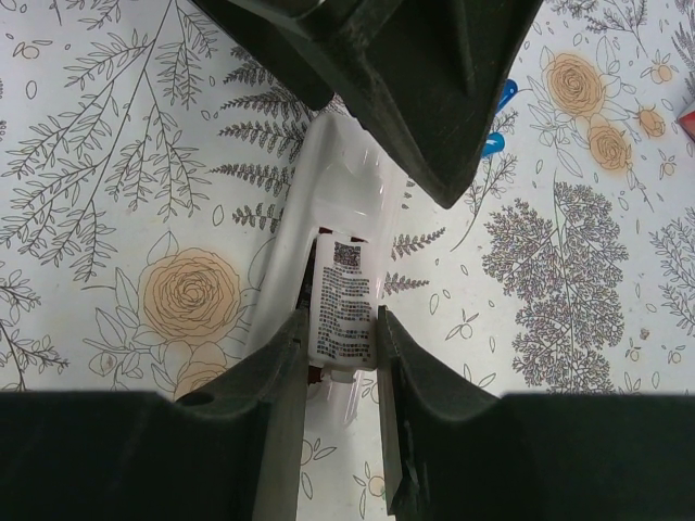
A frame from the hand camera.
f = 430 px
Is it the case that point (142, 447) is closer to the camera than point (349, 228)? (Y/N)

Y

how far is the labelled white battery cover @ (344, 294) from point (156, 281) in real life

8.0 centimetres

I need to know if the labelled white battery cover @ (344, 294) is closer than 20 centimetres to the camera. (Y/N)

Y

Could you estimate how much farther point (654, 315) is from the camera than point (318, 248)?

7.0 centimetres

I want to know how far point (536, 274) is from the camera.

21.8 centimetres

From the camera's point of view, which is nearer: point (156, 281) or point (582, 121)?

Point (156, 281)

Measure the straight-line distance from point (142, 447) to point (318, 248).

13.0 centimetres

